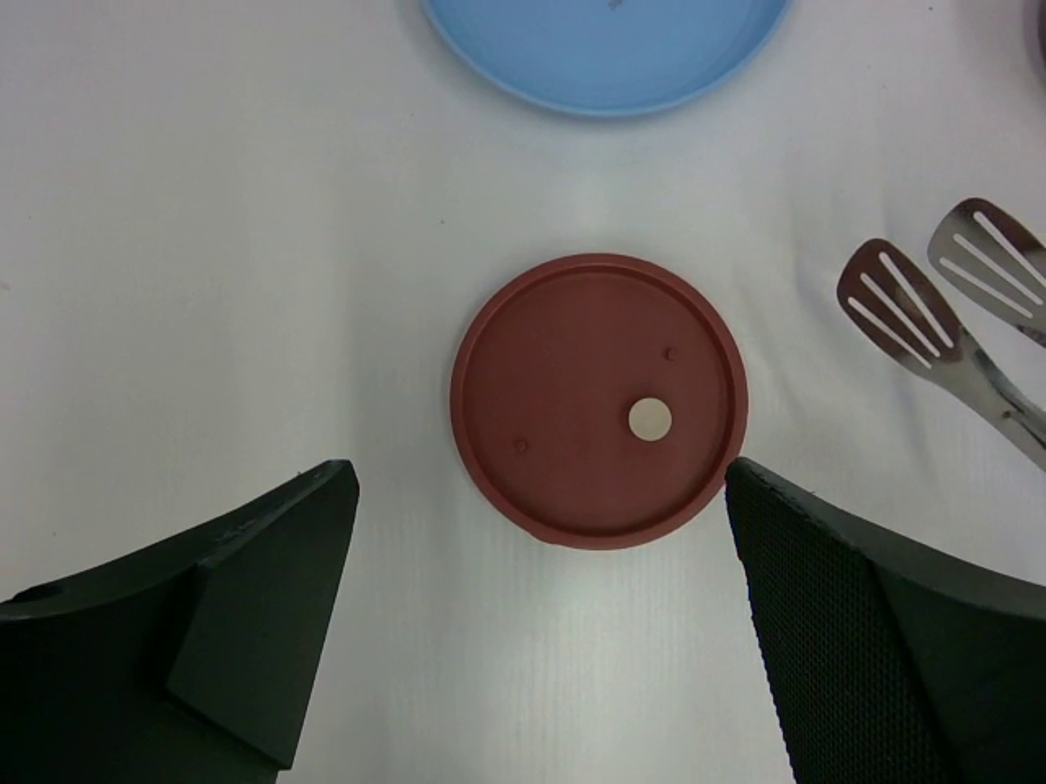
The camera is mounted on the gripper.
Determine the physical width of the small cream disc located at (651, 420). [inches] roughly 0.8 in
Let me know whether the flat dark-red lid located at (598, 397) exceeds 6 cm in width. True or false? True.
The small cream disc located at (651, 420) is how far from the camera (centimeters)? I'd say 31.1 cm.
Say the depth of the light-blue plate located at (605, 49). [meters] 0.331 m.
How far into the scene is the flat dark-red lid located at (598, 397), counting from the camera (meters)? I'd estimate 0.319 m.
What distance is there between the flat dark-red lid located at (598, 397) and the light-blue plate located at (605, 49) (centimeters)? roughly 18.2 cm
